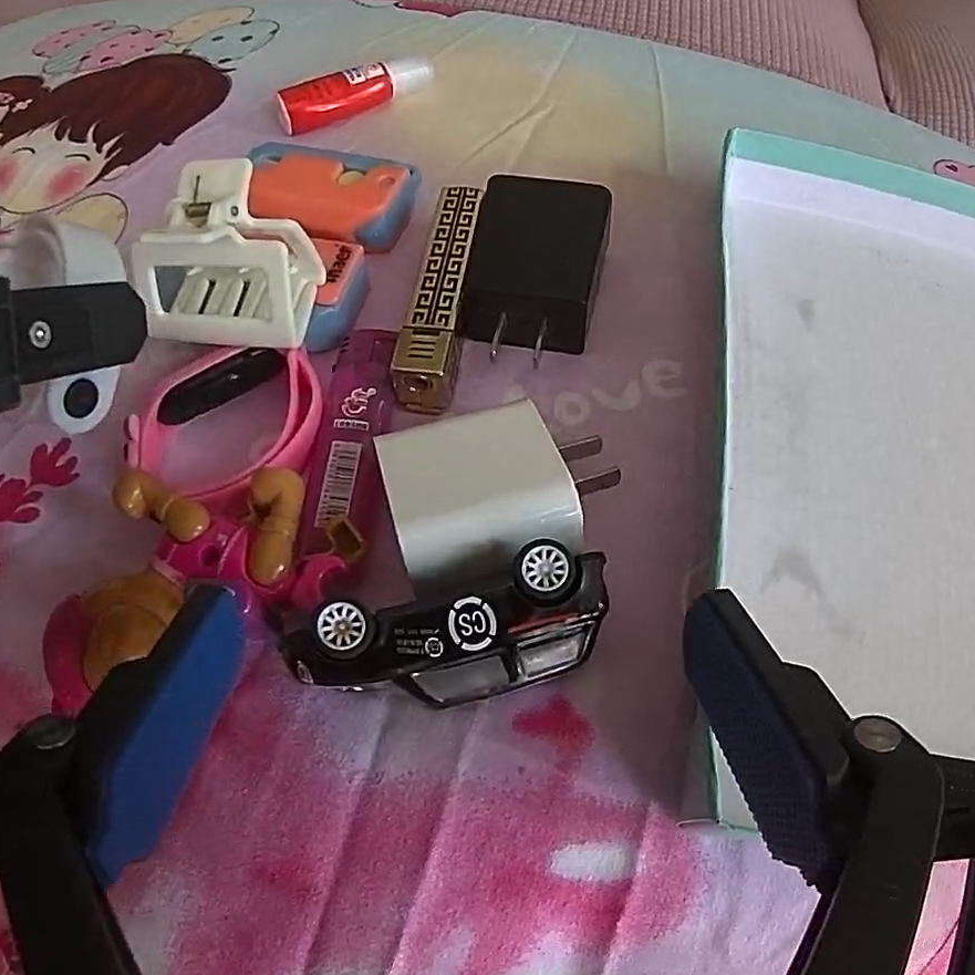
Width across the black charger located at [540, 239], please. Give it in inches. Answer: Around 1.5 in, I'd say.
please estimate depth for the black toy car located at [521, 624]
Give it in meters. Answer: The depth is 0.134 m.
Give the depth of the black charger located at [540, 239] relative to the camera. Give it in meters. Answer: Maybe 0.202 m.
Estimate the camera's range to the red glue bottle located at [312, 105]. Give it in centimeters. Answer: Roughly 27.6 cm.
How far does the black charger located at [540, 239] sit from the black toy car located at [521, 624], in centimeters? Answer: ~11.8 cm
